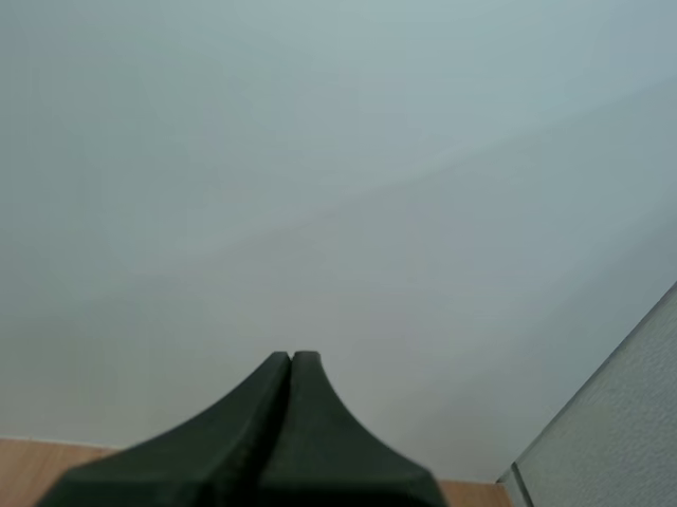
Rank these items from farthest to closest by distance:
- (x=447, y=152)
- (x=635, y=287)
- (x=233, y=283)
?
(x=635, y=287) → (x=233, y=283) → (x=447, y=152)

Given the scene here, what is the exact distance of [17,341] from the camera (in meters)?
0.387

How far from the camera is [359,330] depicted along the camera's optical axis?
1.330 feet

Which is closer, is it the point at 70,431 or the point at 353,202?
the point at 353,202

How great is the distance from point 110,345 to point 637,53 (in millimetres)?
501

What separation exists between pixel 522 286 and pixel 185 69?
13.25 inches

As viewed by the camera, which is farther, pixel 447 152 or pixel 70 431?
pixel 70 431

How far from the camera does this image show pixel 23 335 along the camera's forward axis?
38.3cm

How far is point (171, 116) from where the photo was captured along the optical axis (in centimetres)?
27.7

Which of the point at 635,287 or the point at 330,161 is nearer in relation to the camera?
the point at 330,161

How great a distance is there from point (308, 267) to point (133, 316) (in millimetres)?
171

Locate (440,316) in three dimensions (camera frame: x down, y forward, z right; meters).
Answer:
(0.058, 0.403, 0.097)

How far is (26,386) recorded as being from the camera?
0.423 m

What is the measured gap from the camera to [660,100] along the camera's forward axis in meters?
0.302

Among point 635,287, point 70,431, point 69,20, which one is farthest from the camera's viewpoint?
point 70,431

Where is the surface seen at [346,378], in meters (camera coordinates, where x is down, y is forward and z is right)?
(0.132, 0.445, 0.006)

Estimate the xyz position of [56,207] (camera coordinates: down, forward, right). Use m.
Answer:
(-0.038, 0.309, -0.217)

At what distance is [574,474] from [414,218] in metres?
0.397

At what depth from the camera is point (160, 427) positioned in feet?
1.559

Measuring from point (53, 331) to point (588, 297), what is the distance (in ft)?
1.704

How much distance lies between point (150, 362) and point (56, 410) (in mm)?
139

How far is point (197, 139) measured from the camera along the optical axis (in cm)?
28.8

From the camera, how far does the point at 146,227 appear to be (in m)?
0.325
